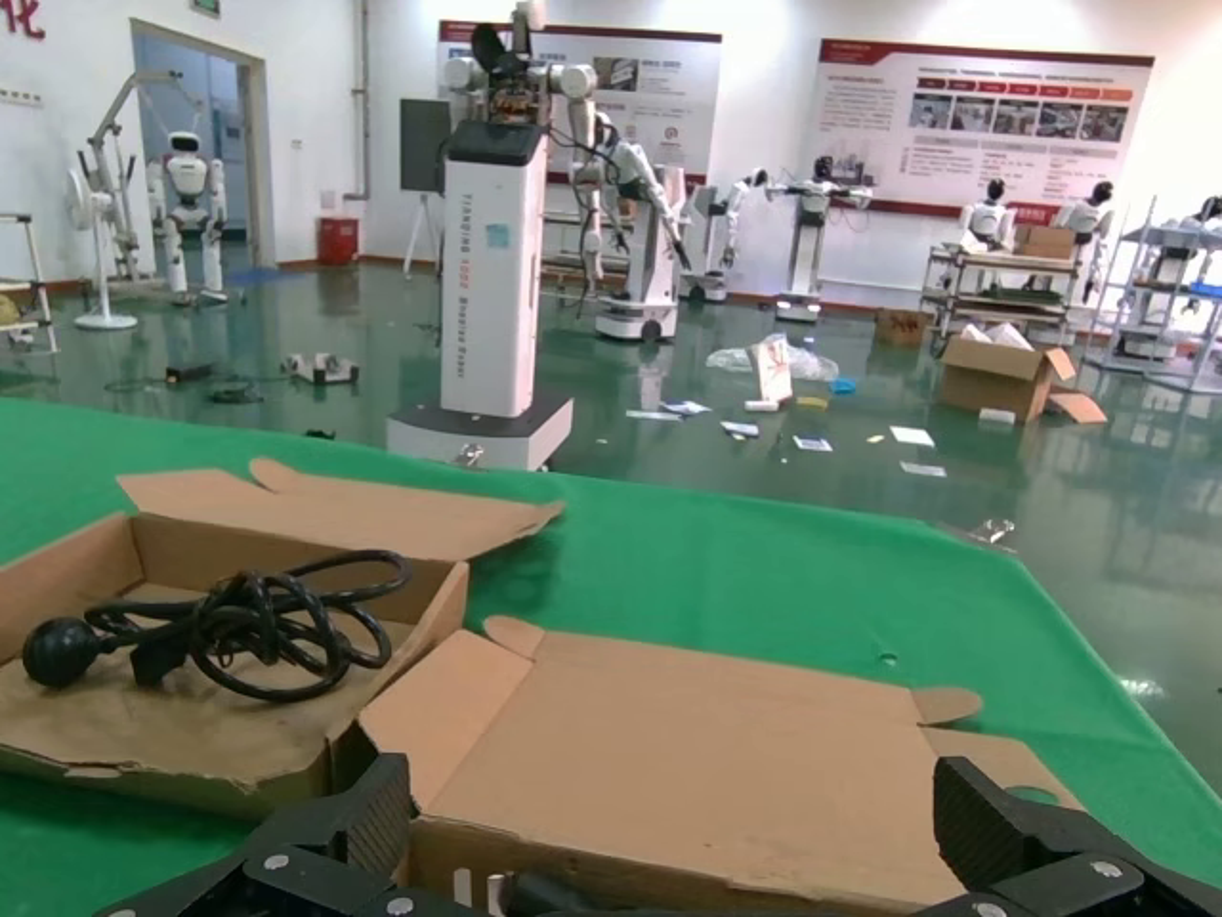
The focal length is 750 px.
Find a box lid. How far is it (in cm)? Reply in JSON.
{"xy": [417, 524], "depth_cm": 60.4}
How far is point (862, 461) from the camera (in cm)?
339.9
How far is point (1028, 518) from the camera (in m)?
2.90
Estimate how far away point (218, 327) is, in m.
4.92
